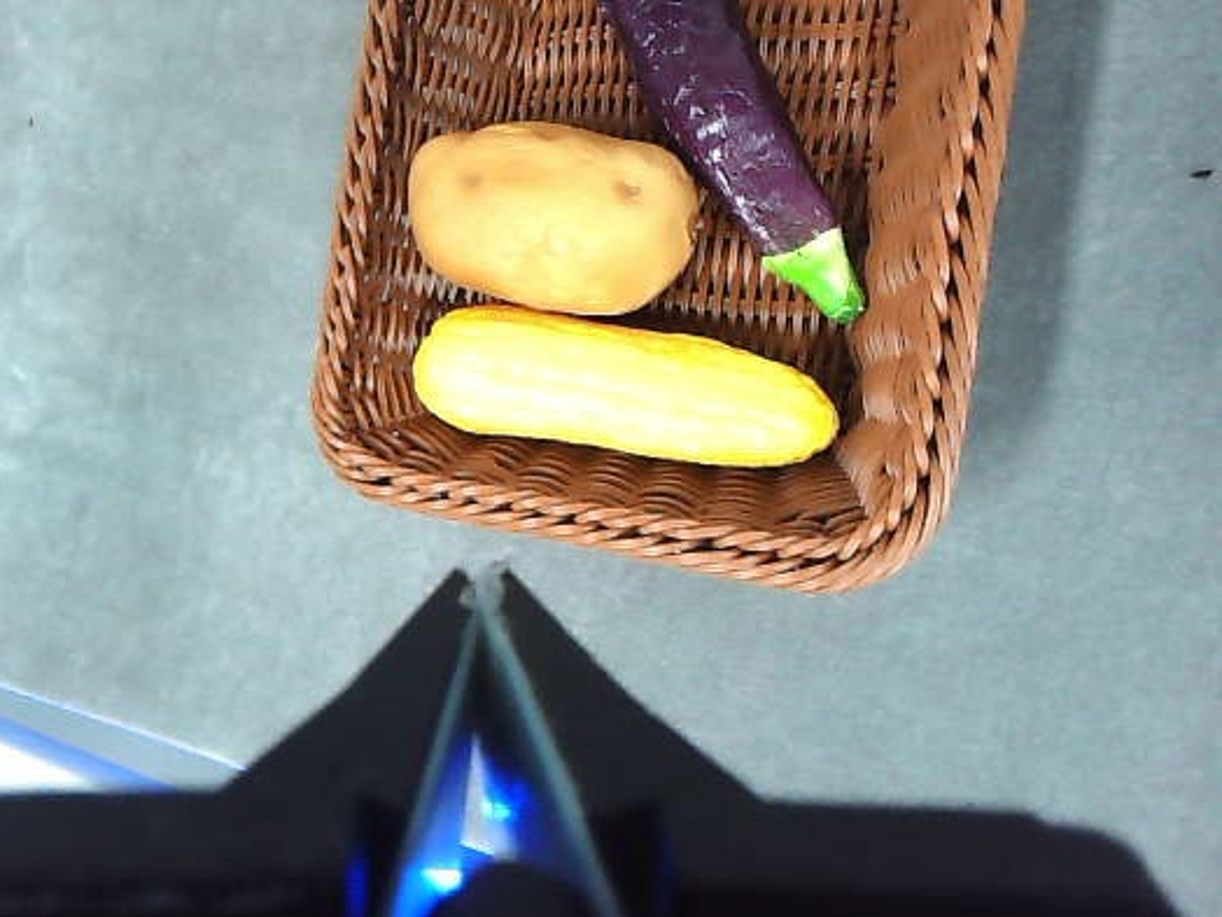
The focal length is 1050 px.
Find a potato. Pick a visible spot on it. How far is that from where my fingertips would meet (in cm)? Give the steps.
Where the fingertips would meet: pixel (493, 591), depth ~ 13.4 cm
Potato: pixel (539, 215), depth ~ 30.6 cm
Ahead = object depth - fingertip depth = 30.6 - 13.4 = 17.2 cm
Right of the fingertips ~ 1.3 cm
Down from the fingertips ~ -7.6 cm
Total distance = sqrt(ahead**2 + right**2 + down**2) = sqrt(17.2**2 + 1.3**2 + (-7.6)**2) = 18.8 cm
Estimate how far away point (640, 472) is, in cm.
31.8
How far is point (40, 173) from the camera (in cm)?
48.6
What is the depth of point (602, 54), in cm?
37.1
